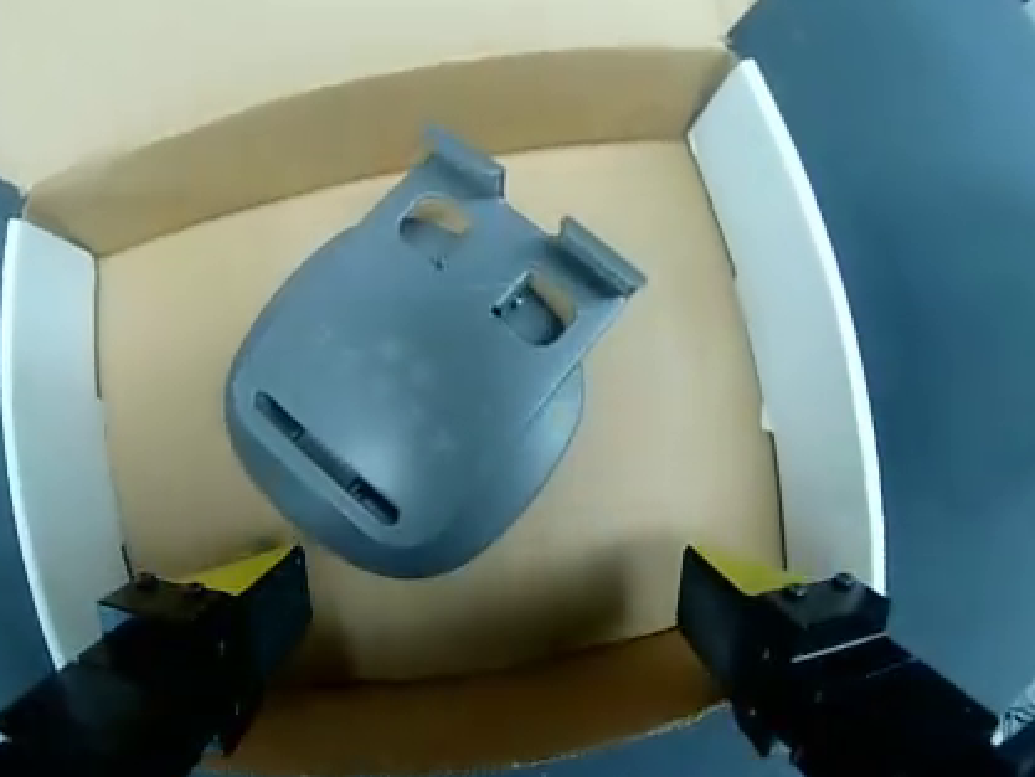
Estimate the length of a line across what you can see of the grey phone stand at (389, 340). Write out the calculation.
Real span ≈ 8.2 cm
Edge pixels: (295, 272), (558, 464)
Span in pixels = √((558 − 295)² + (464 − 272)²) = 326 px
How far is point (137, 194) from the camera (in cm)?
11.3
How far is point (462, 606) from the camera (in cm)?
12.8
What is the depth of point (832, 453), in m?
0.109
